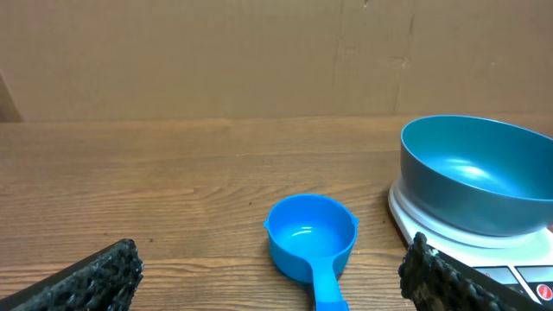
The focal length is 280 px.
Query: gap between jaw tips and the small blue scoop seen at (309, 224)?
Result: About 22.6 cm from the small blue scoop seen at (309, 224).
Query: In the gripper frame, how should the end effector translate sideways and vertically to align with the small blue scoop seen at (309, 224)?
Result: The alignment correction needed for the small blue scoop seen at (309, 224) in the end effector's frame is 3.7 cm to the right and 13.4 cm down.
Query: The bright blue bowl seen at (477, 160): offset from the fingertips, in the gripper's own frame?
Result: In the gripper's own frame, the offset from the fingertips to the bright blue bowl seen at (477, 160) is 25.7 cm to the right, 8.9 cm down and 24.8 cm forward.
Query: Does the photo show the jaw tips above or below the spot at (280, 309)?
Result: The jaw tips appear above the spot at (280, 309) in the photo.
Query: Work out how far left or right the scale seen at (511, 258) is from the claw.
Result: That's 22.6 cm to the right.
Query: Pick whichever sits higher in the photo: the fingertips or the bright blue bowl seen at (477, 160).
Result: In the photo, the bright blue bowl seen at (477, 160) appears higher than the fingertips.
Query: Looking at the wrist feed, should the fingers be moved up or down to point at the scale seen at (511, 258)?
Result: Direction: down.
